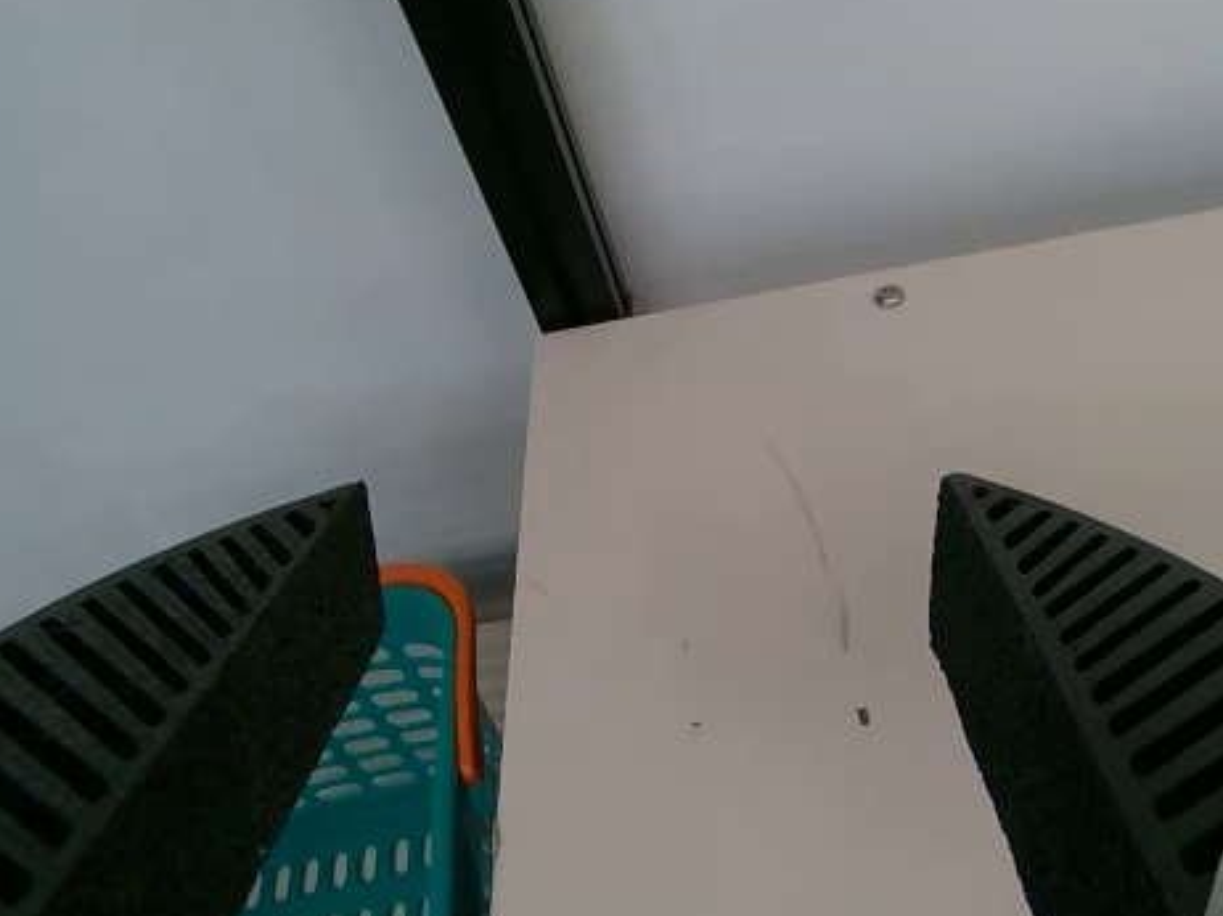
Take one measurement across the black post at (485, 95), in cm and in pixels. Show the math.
True size ≈ 4.5 cm
Edge pixels: (448, 112), (550, 68)
Size in pixels = √((550 − 448)² + (112 − 68)²) = 111 px
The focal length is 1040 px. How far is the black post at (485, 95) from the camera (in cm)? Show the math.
Depth = focal length × true size / size in pixels = 1040 × 4.5 / 111 = 42.2 cm
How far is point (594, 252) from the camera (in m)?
0.478
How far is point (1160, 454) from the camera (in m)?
0.396
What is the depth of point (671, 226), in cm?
52.1
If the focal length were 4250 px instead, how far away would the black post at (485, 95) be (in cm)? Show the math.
Depth = focal length × true size / size in pixels = 4250 × 4.5 / 111 = 172.3 cm
